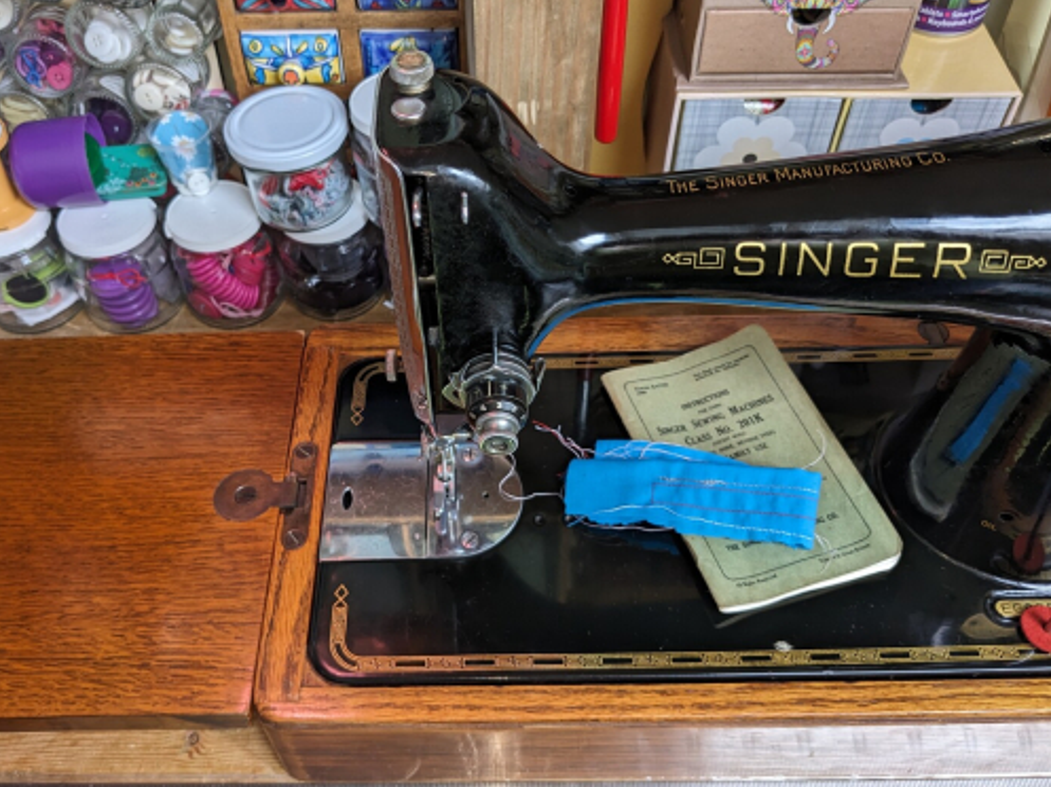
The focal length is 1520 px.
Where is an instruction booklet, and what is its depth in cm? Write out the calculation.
Position in the image: (766, 434)
Edges: (677, 358), (846, 582)
Size in the image = √((846 − 677)² + (582 − 358)²) = 281 px
Real size ≈ 13.3 cm
Distance from the camera = focal length × real size ÷ size in the image = 1520 × 13.3 ÷ 281 = 71.9 cm
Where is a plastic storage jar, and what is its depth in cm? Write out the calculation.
Position in the image: (364, 142)
Edges: (362, 81), (373, 221)
Size in the image = √((373 − 362)² + (221 − 81)²) = 140 px
Real size ≈ 8.0 cm
Distance from the camera = focal length × real size ÷ size in the image = 1520 × 8.0 ÷ 140 = 86.9 cm
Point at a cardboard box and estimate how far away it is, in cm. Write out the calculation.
Position in the image: (830, 113)
Edges: (648, 125), (1016, 87)
Size in the image = √((1016 − 648)² + (125 − 87)²) = 370 px
Real size ≈ 20.3 cm
Distance from the camera = focal length × real size ÷ size in the image = 1520 × 20.3 ÷ 370 = 83.4 cm
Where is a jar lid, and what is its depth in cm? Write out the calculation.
Position in the image: (286, 130)
Edges: (225, 140), (345, 117)
Size in the image = √((345 − 225)² + (140 − 117)²) = 122 px
Real size ≈ 6.9 cm
Distance from the camera = focal length × real size ÷ size in the image = 1520 × 6.9 ÷ 122 = 86.0 cm
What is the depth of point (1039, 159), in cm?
60.7
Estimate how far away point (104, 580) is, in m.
0.677
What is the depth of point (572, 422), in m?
0.729
